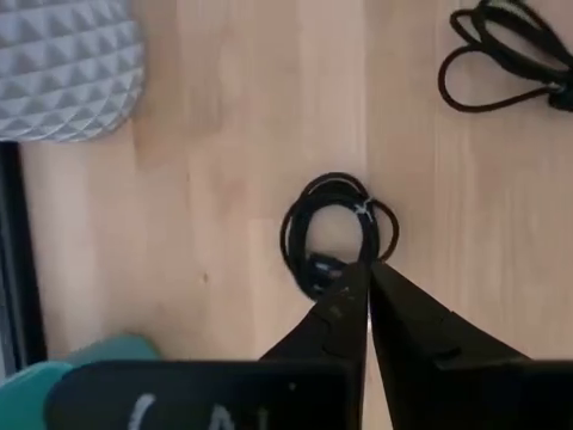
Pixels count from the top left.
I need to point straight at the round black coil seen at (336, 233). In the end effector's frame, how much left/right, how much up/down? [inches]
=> 0.3 in to the left; 2.2 in down
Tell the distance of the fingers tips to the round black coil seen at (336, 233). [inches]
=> 7.3 in
